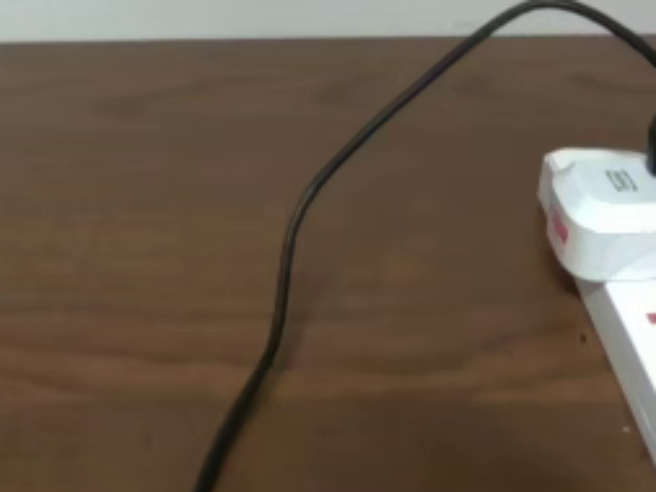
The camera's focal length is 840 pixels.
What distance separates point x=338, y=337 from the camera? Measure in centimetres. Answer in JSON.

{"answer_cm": 35.3}

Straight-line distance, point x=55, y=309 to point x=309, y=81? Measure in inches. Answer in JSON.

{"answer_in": 9.9}

